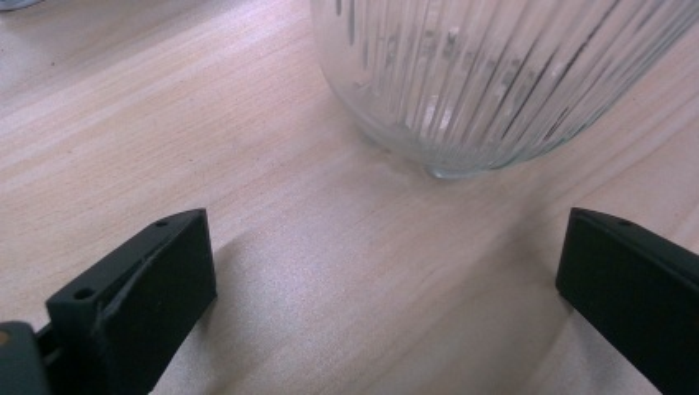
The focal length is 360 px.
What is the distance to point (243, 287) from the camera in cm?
9.8

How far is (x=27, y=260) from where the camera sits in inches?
4.01

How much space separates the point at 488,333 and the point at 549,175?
5.4 cm

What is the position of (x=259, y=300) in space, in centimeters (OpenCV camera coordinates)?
(-2.4, 2.8, 9.7)

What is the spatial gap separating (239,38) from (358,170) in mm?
75

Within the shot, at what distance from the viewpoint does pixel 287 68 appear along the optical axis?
0.132 m

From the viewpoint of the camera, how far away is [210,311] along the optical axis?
96 mm

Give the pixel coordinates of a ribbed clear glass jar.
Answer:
(497, 78)

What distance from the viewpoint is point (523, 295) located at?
99 millimetres

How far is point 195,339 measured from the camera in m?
0.093

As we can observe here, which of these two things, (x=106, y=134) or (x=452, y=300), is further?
(x=106, y=134)

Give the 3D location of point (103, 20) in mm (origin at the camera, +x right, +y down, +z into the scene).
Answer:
(-100, -72, 144)

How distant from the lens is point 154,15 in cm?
14.6

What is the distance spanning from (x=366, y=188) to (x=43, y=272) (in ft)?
0.313

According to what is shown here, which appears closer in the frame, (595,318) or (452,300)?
(595,318)

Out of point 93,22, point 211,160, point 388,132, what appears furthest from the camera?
point 93,22

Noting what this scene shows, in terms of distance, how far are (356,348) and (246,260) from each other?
0.127ft

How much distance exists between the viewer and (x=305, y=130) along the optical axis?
12.0 cm
